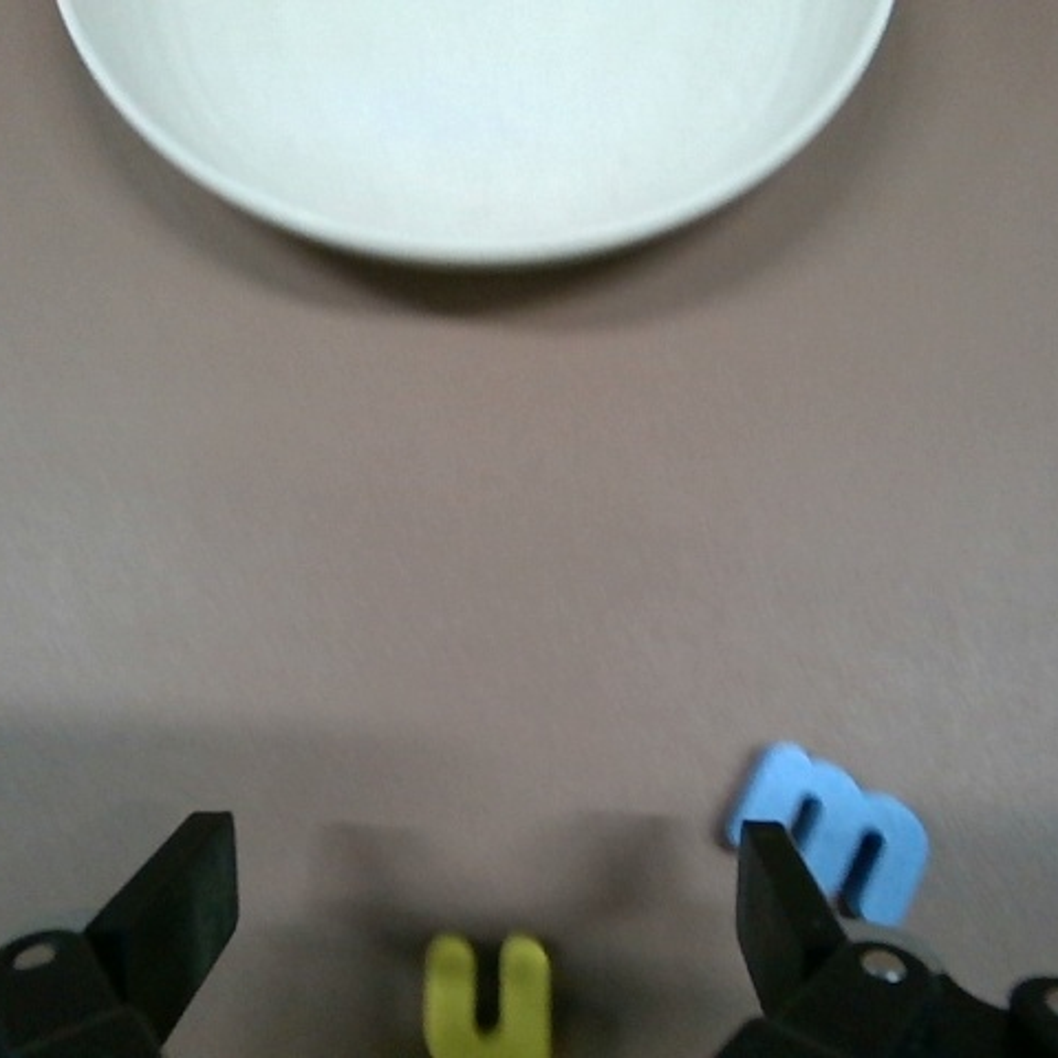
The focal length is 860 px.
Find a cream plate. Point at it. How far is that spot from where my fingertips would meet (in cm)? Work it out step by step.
Where the fingertips would meet: pixel (488, 861), depth: about 16.4 cm
Cream plate: pixel (472, 113), depth: about 21.0 cm
Ahead = object depth - fingertip depth = 21.0 - 16.4 = 4.6 cm
Right of the fingertips: about -0.7 cm
Down from the fingertips: about -16.7 cm
Straight-line distance = sqrt(ahead^2 + right^2 + down^2) = sqrt(4.6^2 + (-0.7)^2 + (-16.7)^2) = 17.3 cm
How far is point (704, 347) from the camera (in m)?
0.200
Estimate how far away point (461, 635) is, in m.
0.184
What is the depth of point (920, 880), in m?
0.175
